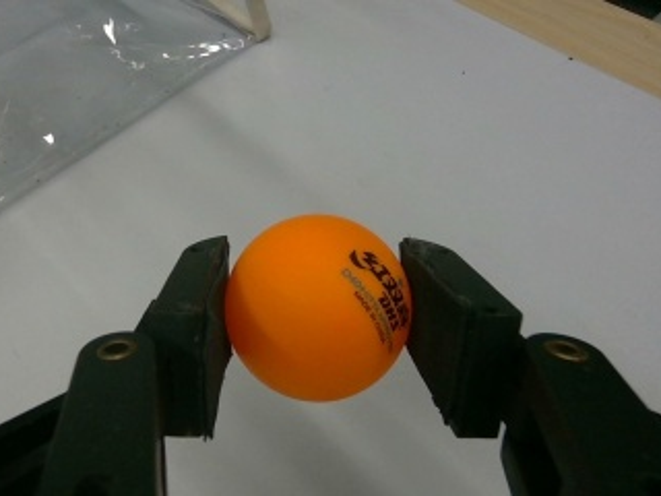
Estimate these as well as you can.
To fit around the orange ball seen at (x=317, y=298), the fingers should spread 0.033 m.
Judging by eye, the orange ball seen at (x=317, y=298) is 0.071 m from the camera.
